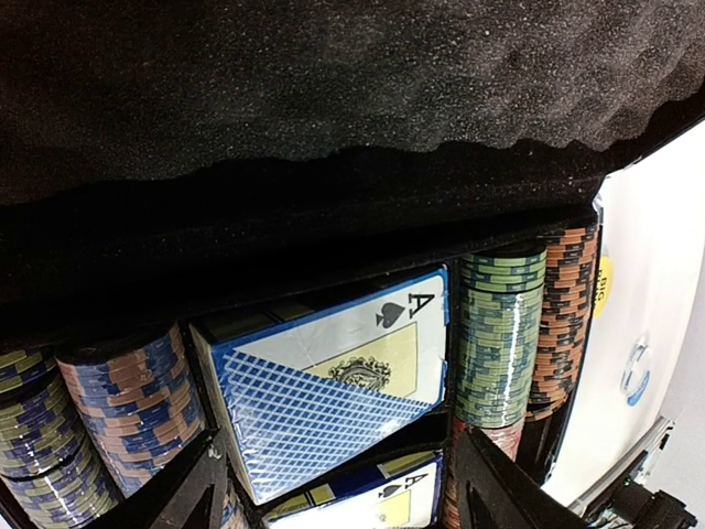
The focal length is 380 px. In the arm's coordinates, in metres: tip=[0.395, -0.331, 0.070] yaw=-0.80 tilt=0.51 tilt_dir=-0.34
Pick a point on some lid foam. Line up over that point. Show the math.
Lid foam: pixel (332, 77)
Where the gripper would land: (301, 398)
Error right in the picture ≈ -0.003 m
Error up in the picture ≈ 0.092 m
Picture right, in the arm's axes = (cos(yaw), sin(yaw)) = (cos(-0.80), sin(-0.80)) = (0.697, -0.717)
Picture up, in the arm's axes = (-sin(yaw), cos(yaw)) = (0.717, 0.697)
Move = error right × picture right + error up × picture up = -0.003 × (0.697, -0.717) + 0.092 × (0.717, 0.697) = (0.064, 0.066) m
Goal = tip + move = (0.395, -0.331) + (0.064, 0.066) = (0.459, -0.265) m
Length of the move = √(0.064² + 0.066²) = 0.092 m
Lined up to begin with (within 0.02 m)? 0.092 ≥ 0.02, so no
